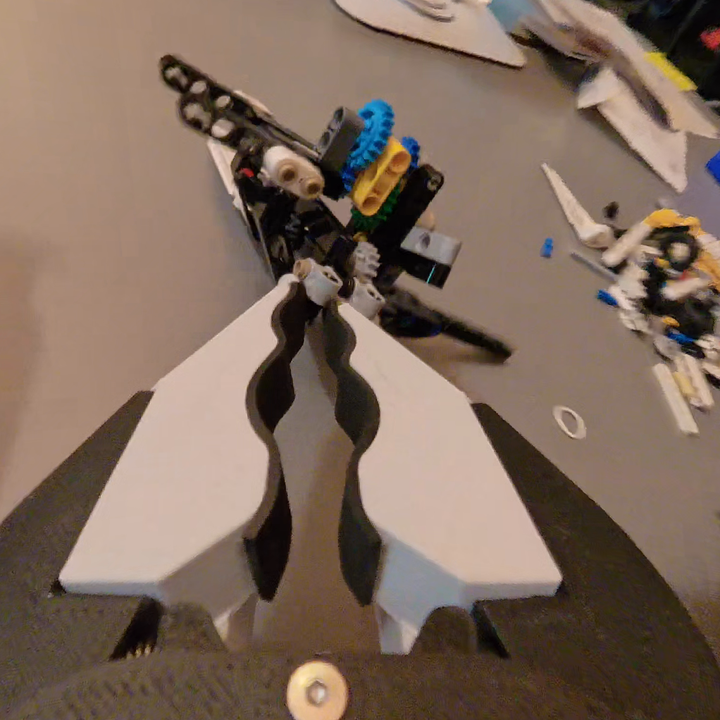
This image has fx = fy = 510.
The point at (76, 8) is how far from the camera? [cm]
26.1 centimeters.
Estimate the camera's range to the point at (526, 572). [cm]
Its depth is about 6.8 centimeters.
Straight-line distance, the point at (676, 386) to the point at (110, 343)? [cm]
The distance is about 32.4 centimeters.
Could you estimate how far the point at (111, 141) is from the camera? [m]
Roughly 0.227 meters.
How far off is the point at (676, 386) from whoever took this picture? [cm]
Around 33.2 centimeters.
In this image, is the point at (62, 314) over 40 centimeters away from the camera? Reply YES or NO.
NO
